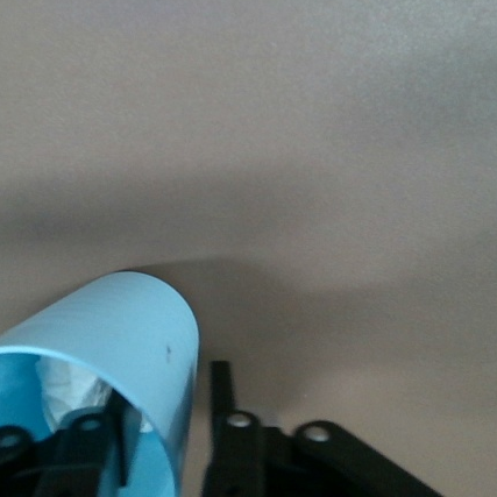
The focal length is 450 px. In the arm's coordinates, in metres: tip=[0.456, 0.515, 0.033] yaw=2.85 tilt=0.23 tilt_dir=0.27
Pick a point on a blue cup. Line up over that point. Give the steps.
Blue cup: pixel (126, 327)
Where the gripper would land: (193, 342)
Error right in the image ≈ -0.009 m
Error up in the image ≈ 0.034 m
Image right, in the arm's axes = (cos(yaw), sin(yaw)) = (cos(2.85), sin(2.85)) = (-0.958, 0.287)
Image up, in the arm's axes = (-sin(yaw), cos(yaw)) = (-0.287, -0.958)
Move = error right · image right + error up · image up = -0.009 · (-0.958, 0.287) + 0.034 · (-0.287, -0.958) = (-0.001, -0.035) m
New position = tip + move = (0.456, 0.515) + (-0.001, -0.035) = (0.455, 0.480) m
Distance to move = √((-0.001)² + (-0.035)²) = 0.035 m
Lined up already (within 0.02 m)? 0.035 ≥ 0.02, so no
